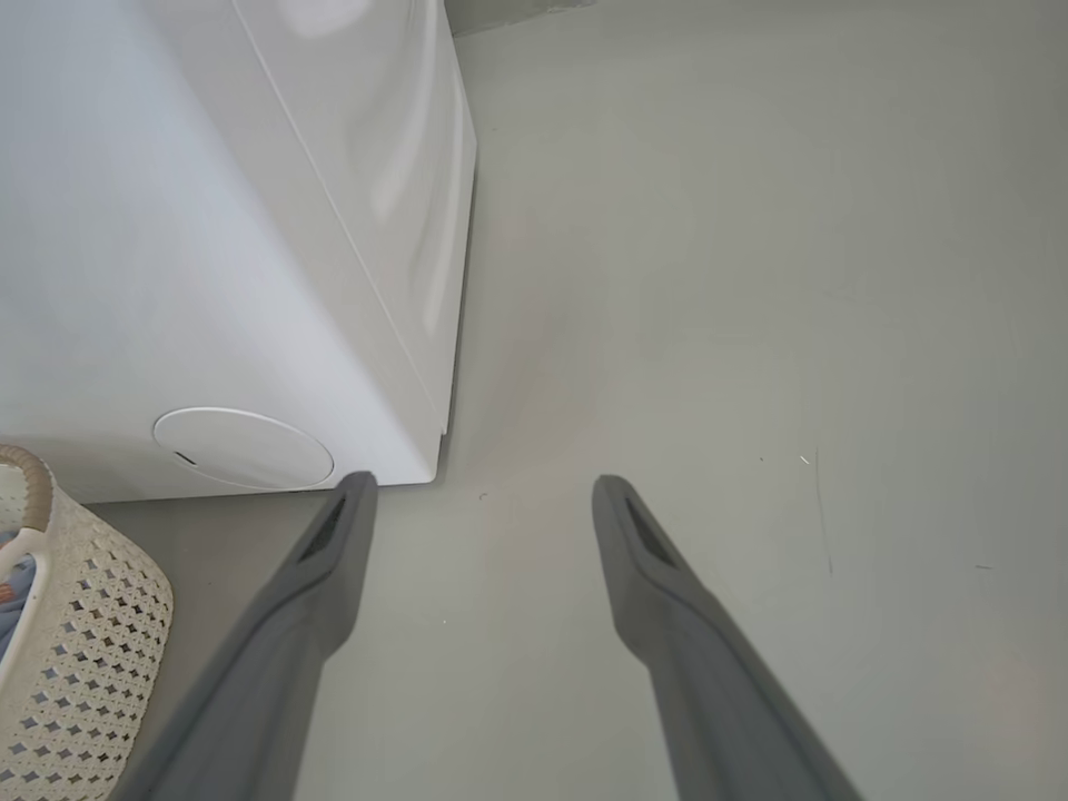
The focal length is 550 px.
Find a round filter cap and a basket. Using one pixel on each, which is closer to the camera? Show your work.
Round filter cap: at (245, 448), depth ≈ 33.8 cm
Basket: at (89, 624), depth ≈ 30.4 cm
Compare the depths: 30.4 < 33.8
Closer: basket
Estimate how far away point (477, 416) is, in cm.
41.2
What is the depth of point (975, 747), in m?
0.237
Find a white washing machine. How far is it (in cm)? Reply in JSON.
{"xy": [89, 278], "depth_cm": 22.2}
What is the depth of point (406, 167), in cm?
34.9
